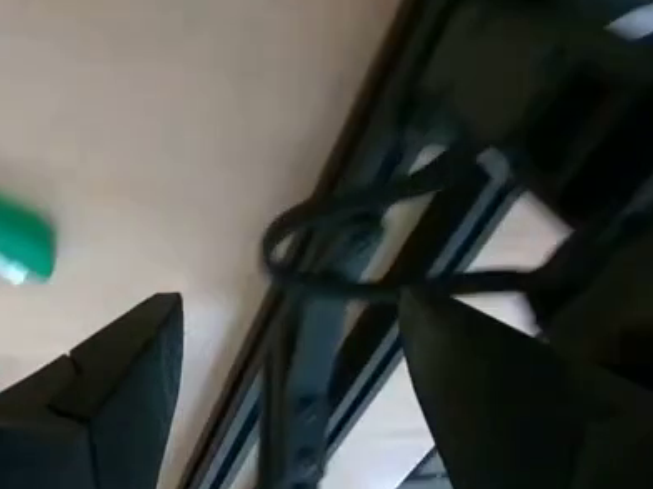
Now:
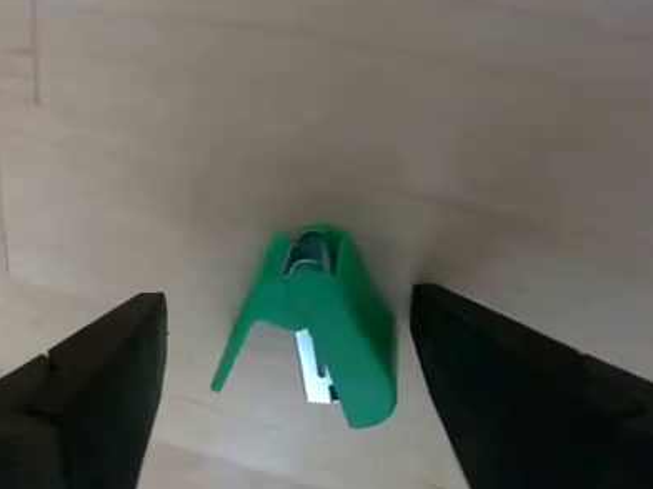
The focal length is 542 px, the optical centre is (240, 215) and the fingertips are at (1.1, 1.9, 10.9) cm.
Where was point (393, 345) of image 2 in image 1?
[37, 220]
